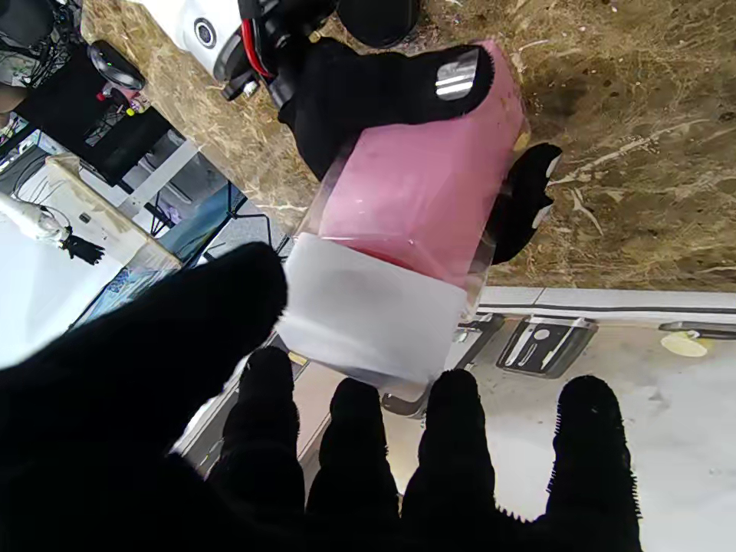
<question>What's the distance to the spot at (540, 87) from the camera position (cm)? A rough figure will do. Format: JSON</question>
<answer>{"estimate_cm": 38}</answer>
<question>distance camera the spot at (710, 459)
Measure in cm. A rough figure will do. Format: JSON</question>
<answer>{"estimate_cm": 37}</answer>
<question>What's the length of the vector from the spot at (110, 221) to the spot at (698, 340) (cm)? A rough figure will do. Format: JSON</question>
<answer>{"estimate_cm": 237}</answer>
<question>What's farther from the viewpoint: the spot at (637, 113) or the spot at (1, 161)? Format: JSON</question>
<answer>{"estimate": "spot at (1, 161)"}</answer>
